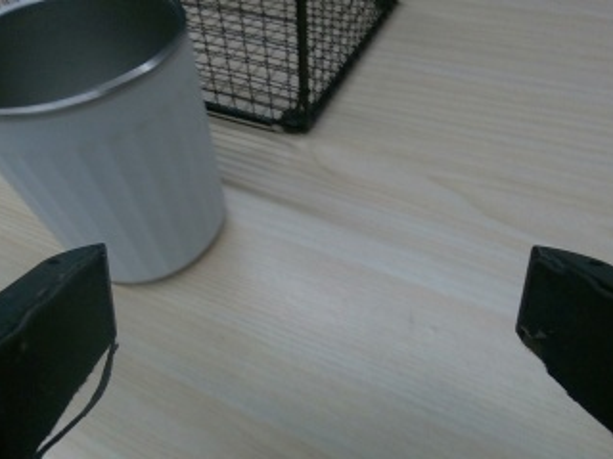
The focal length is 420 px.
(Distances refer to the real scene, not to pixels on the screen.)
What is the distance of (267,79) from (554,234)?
0.200m

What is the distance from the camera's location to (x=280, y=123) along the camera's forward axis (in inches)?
9.99

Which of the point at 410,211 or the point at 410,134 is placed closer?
the point at 410,211

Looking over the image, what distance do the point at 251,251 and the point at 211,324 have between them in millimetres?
41

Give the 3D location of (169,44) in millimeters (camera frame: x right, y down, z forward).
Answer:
(-43, -58, 128)

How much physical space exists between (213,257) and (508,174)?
16.2 cm

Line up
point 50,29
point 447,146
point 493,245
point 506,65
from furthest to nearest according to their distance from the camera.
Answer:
point 506,65
point 447,146
point 493,245
point 50,29

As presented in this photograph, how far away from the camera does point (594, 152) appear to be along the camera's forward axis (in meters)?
0.240

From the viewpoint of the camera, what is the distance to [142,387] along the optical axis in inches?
6.35

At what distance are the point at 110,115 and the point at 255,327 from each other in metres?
0.102

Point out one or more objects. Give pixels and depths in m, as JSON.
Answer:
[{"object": "mug", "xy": [85, 134], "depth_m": 0.122}]

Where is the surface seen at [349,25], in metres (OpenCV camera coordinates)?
(0.032, -0.156, 0.320)

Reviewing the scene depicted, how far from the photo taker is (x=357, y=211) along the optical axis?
0.711 feet

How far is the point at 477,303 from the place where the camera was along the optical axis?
0.603 feet

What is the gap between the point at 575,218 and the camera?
0.211m

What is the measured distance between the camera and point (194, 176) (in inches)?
6.54

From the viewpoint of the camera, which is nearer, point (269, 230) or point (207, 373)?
point (207, 373)

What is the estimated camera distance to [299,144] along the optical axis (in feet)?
0.821
